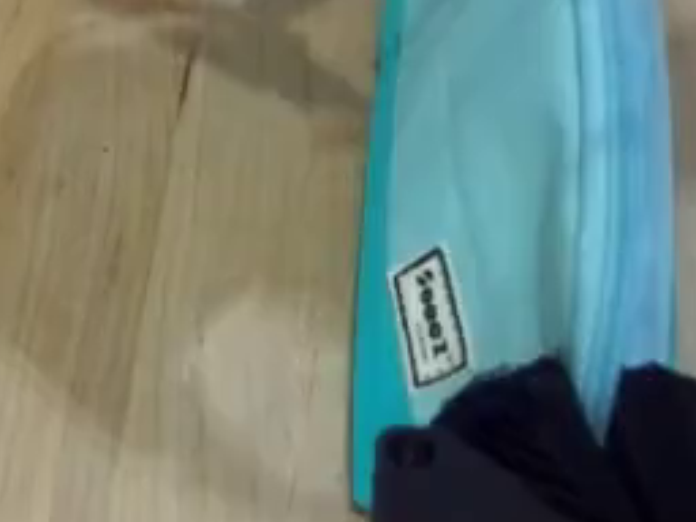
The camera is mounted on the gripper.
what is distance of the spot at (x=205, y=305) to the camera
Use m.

About 0.293 metres from the camera.

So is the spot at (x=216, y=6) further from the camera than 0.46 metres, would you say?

no

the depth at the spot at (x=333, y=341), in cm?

28.6 centimetres from the camera.

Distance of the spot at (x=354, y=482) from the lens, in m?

I'd say 0.247 metres.

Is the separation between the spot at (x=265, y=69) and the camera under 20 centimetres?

no

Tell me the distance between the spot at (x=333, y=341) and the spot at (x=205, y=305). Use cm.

4.0 centimetres or so.

